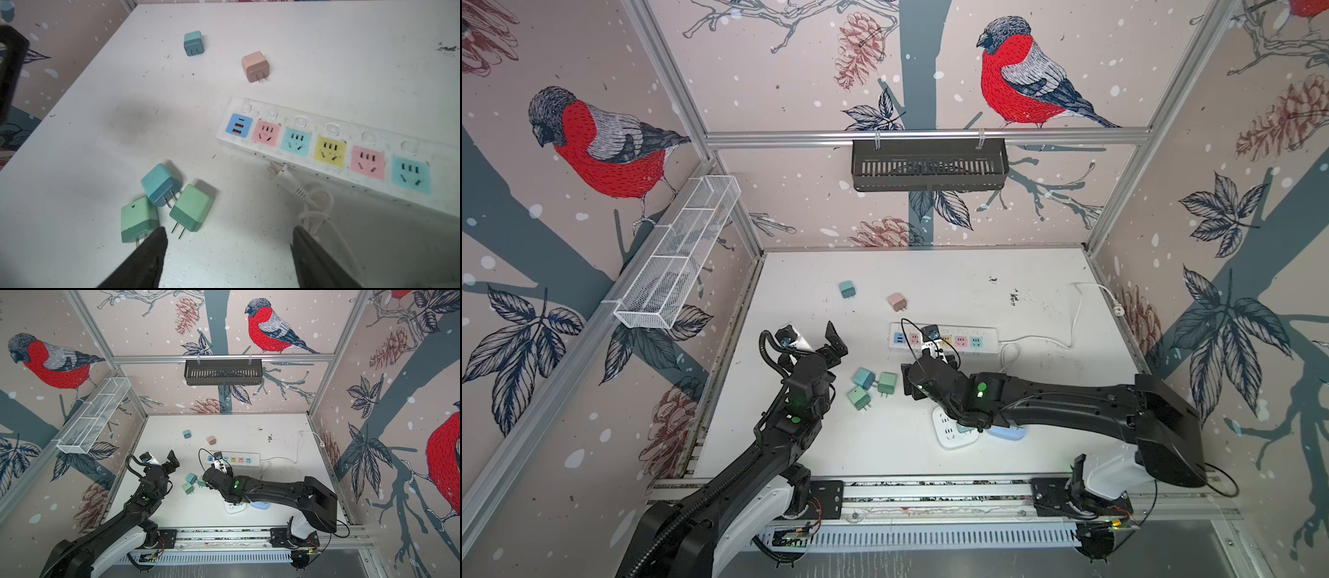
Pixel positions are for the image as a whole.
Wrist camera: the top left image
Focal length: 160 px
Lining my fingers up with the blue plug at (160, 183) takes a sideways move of 0.097 m left.
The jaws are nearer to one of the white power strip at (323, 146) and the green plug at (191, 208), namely the green plug.
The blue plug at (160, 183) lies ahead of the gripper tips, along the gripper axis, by 0.121 m.
